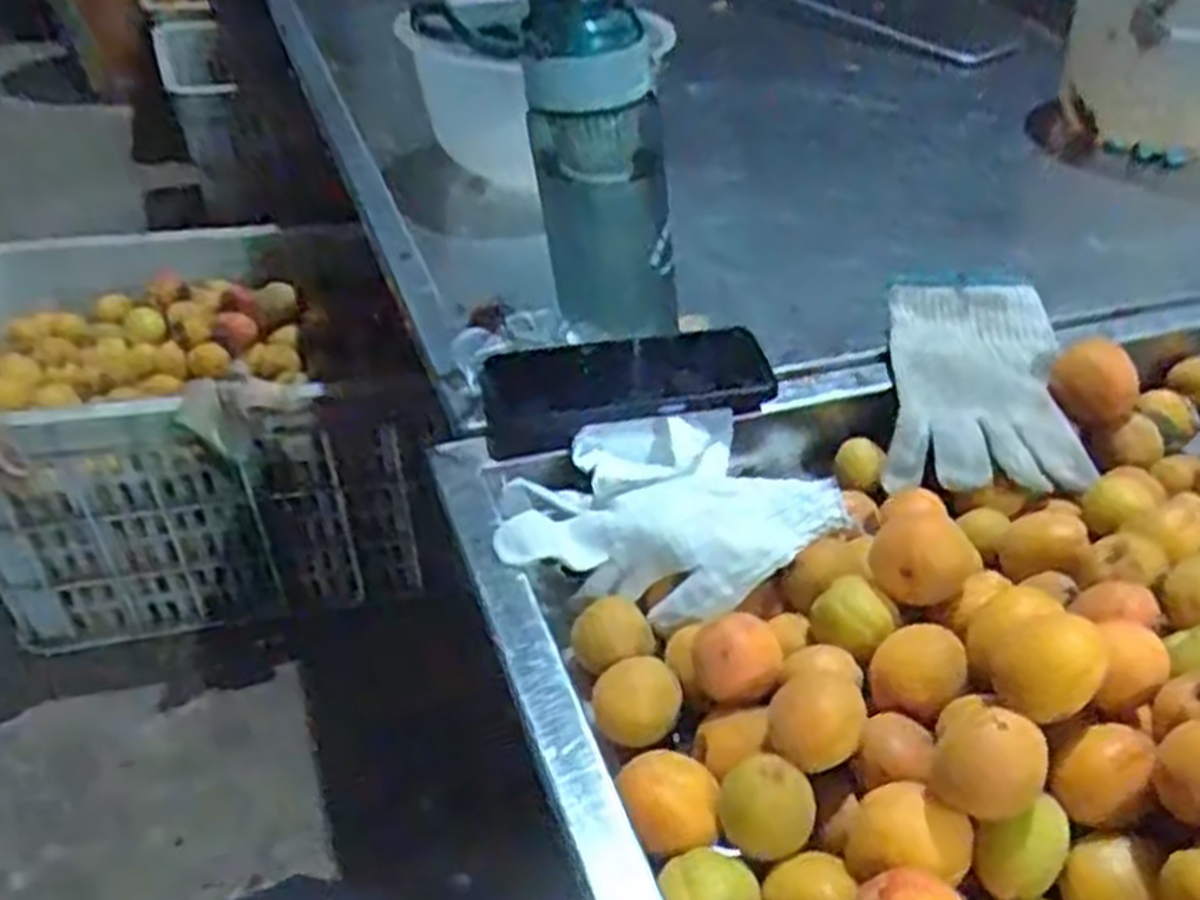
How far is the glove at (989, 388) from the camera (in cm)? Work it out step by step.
Endpoints: (883, 472), (1098, 471)
Real size ≈ 13.7 cm
Apparent size = √((1098 − 883)² + (472 − 471)²) = 215 px
Focal length ≈ 1030 px
Distance from the camera = focal length × real size / apparent size = 1030 × 13.7 / 215 = 65.6 cm
